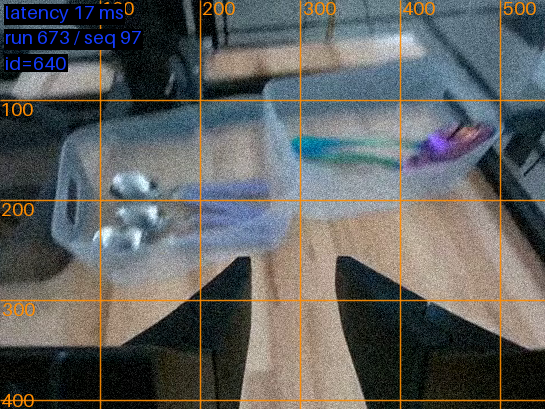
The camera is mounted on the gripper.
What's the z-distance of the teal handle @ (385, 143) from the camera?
Roughly 435 mm.

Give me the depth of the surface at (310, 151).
Somewhere near 420 mm.

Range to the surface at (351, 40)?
The depth is 592 mm.

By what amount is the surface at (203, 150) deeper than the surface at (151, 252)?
I'd say 121 mm.

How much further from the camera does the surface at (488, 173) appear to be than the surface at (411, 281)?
Just about 67 mm.

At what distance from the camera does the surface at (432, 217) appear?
Close to 369 mm.

